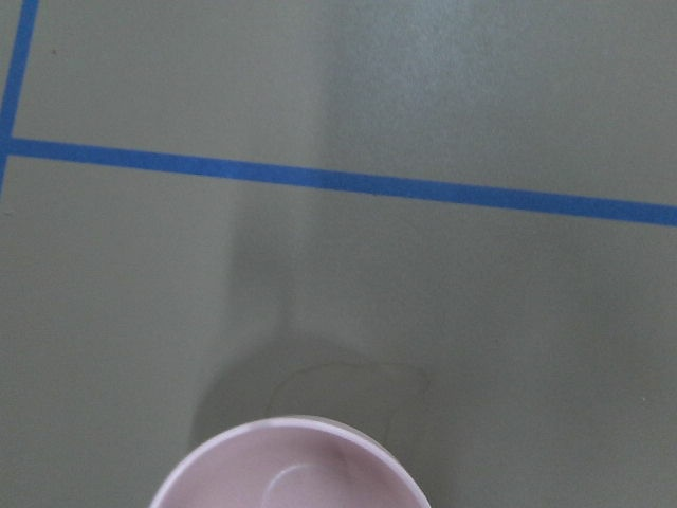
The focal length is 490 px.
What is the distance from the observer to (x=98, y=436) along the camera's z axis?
0.25 m

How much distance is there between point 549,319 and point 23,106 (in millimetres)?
295

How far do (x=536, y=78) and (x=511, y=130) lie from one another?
2.9 centimetres

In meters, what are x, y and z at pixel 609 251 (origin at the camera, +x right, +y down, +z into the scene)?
(0.130, 0.000, 0.233)

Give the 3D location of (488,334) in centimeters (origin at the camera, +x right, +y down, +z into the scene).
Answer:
(7.2, 4.0, 23.5)

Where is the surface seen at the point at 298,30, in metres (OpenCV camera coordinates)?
(-0.021, -0.116, 0.255)

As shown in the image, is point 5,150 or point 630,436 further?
point 5,150

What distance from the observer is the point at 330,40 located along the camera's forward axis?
0.25 metres

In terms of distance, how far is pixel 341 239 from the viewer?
9.65 inches

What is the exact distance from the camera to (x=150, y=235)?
253 mm

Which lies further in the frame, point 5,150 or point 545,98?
point 5,150

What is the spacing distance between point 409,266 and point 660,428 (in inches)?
5.41

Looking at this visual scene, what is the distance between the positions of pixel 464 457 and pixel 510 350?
2.18 inches

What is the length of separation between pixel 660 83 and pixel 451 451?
0.673ft

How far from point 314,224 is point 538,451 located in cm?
15.2

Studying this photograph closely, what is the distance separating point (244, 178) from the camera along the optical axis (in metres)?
0.25

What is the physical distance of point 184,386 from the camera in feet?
0.81

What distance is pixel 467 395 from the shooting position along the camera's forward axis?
0.23m

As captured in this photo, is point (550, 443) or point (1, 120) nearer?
point (550, 443)

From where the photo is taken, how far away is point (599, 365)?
0.754 ft

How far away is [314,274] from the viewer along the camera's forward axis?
0.24 metres
